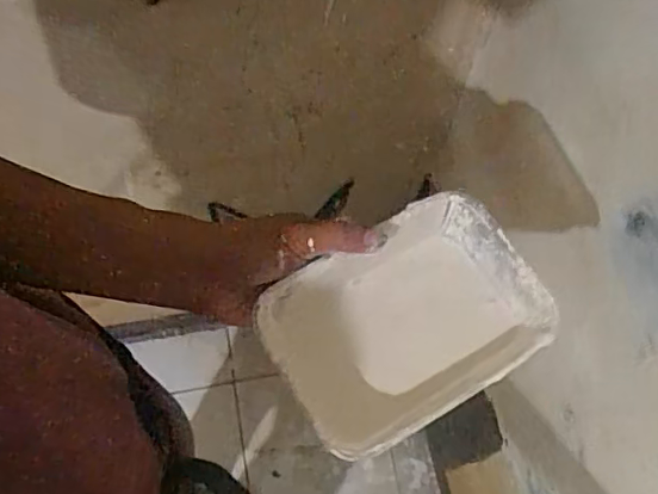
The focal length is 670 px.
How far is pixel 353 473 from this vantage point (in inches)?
51.71

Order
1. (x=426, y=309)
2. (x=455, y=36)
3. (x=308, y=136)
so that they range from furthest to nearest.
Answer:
(x=308, y=136) > (x=455, y=36) > (x=426, y=309)

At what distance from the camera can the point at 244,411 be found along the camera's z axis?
1.382 metres

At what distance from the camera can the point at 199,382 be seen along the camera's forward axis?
4.607 feet

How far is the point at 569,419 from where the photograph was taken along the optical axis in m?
0.671

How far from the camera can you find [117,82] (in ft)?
2.321

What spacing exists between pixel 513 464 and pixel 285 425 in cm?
56.7

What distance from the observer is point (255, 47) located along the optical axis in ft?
2.373

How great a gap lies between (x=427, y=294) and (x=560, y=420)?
31.5 centimetres

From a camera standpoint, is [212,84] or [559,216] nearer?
[559,216]

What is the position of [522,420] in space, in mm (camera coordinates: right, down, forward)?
(254, 227, 876)

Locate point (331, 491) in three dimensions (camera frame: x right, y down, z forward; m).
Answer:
(0.006, 0.475, 1.301)

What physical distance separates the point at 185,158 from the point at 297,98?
15.8cm

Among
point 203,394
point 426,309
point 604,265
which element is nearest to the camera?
point 426,309

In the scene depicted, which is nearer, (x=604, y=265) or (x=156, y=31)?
(x=604, y=265)

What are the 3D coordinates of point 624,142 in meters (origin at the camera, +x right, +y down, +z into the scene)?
(0.228, -0.081, 0.517)

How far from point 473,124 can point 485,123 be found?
1.6 cm

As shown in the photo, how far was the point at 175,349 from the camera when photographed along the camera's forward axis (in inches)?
55.47

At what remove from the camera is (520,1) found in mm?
669

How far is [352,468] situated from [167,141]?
2.619ft

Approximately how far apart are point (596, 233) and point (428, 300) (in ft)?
0.717

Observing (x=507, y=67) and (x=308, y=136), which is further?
(x=308, y=136)

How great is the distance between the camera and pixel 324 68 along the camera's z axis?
0.783 m
